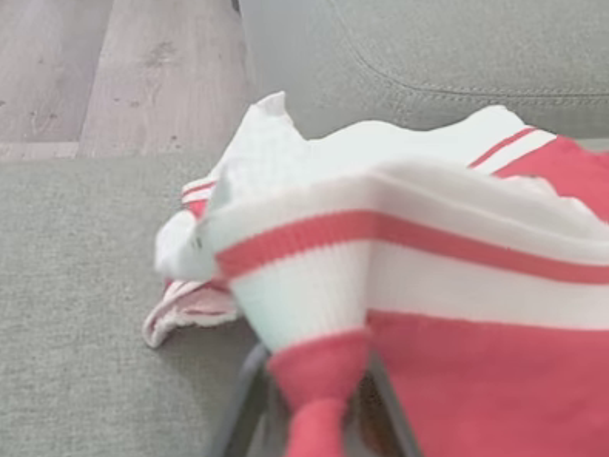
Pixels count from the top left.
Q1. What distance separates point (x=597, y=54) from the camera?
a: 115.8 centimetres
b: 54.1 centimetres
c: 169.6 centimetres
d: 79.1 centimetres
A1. b

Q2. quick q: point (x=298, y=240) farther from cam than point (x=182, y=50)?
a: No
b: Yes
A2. a

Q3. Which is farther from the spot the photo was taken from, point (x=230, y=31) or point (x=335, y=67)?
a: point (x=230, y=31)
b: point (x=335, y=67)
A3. a

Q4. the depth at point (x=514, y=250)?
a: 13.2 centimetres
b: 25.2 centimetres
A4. a

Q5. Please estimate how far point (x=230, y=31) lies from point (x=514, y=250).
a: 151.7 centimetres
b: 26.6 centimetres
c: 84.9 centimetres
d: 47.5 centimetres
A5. a

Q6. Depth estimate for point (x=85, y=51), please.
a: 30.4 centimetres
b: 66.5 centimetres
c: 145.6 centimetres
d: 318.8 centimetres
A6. c

